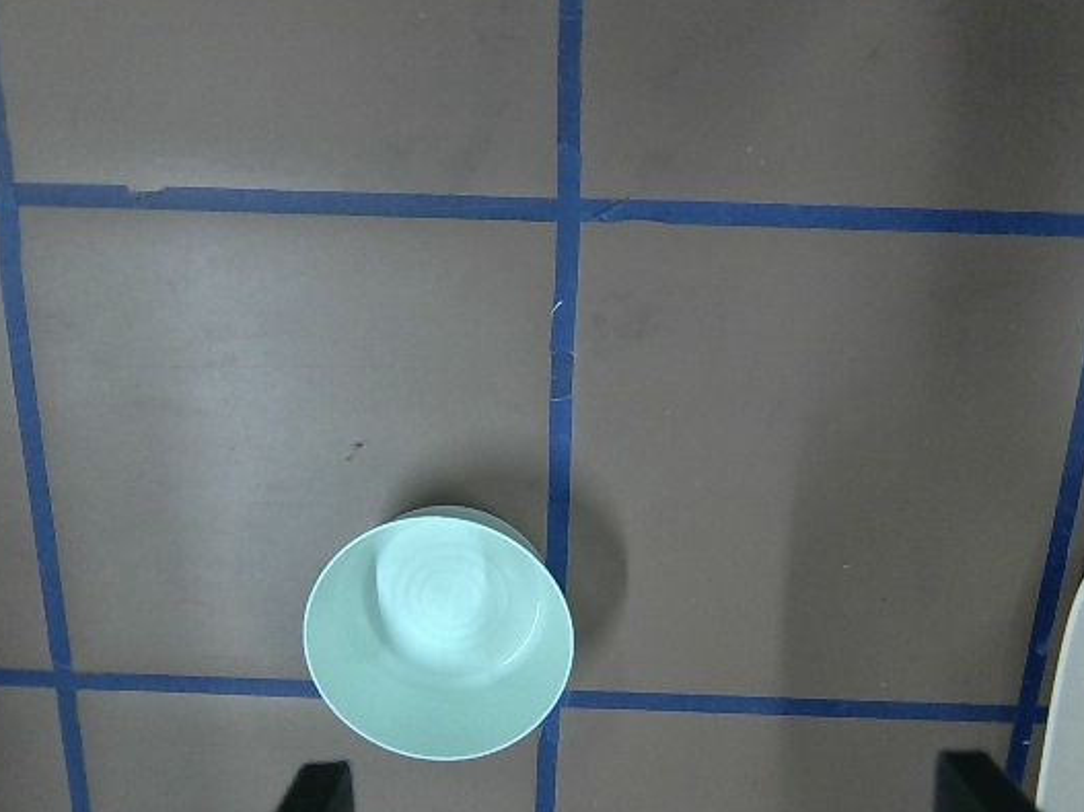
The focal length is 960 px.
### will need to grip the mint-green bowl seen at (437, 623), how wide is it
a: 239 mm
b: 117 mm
b

